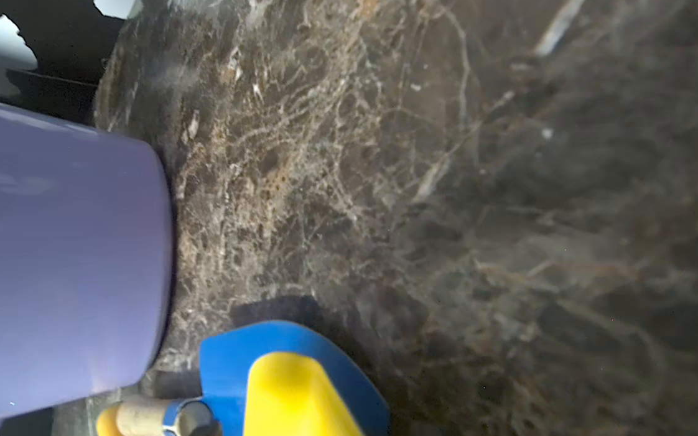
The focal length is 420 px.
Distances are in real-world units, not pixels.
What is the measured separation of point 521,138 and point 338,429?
67mm

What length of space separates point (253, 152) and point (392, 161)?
0.082 m

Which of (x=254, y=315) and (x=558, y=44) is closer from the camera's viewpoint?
(x=558, y=44)

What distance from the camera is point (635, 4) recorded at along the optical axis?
0.074m

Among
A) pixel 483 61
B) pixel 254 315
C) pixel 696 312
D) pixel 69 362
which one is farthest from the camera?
pixel 69 362

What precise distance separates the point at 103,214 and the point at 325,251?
0.476ft

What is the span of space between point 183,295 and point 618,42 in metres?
0.219

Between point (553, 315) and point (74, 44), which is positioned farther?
point (74, 44)

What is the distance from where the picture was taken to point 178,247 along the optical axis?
240mm

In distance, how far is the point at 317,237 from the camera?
0.455 feet

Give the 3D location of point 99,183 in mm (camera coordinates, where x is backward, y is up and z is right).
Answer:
(-216, 18, -137)

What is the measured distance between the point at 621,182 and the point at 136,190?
230mm

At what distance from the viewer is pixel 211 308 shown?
0.655ft

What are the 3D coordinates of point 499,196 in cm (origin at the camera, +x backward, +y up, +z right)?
(-9.2, 0.4, 3.1)

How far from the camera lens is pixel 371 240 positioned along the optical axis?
120 millimetres

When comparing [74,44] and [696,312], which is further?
[74,44]

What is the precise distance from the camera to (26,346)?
7.48 inches

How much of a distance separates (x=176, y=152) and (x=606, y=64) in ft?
0.761

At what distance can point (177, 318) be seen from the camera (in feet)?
0.768

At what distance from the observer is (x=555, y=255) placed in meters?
0.083

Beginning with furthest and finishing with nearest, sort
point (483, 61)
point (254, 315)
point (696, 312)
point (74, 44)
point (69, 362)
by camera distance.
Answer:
point (74, 44)
point (69, 362)
point (254, 315)
point (483, 61)
point (696, 312)

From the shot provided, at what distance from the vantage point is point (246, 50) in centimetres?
18.4

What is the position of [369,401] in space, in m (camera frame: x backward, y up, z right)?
(-0.114, -0.045, 0.005)
